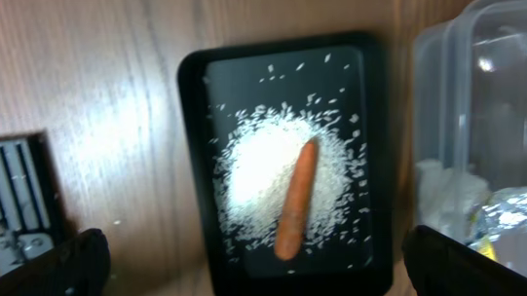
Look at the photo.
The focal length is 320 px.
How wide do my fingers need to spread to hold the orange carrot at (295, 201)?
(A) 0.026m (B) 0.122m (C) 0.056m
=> (A)
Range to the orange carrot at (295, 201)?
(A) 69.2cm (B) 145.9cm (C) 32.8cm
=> (C)
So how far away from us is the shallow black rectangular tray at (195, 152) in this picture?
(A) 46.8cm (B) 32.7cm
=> (B)
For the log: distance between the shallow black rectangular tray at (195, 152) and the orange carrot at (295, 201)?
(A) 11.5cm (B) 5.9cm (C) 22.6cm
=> (A)
